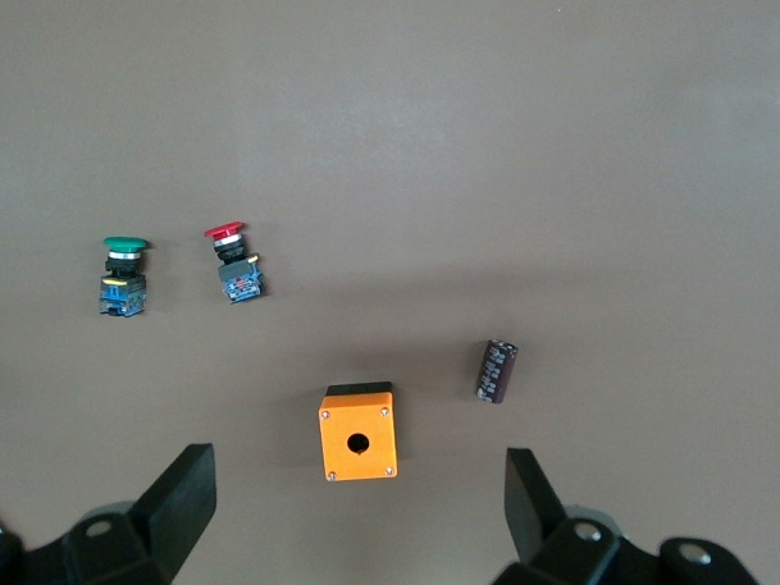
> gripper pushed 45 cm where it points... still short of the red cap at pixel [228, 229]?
no
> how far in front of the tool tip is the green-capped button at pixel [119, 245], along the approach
Around 33.7 cm to go.
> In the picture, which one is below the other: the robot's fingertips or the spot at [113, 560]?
The spot at [113, 560] appears below the robot's fingertips in the picture.
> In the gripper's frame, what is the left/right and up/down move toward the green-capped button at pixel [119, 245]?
Jog 26.2 cm left and 5.6 cm up.
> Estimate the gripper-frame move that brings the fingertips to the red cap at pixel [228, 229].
Move 15.5 cm left, 7.1 cm up and 34.3 cm forward.
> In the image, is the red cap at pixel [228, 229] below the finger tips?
No.
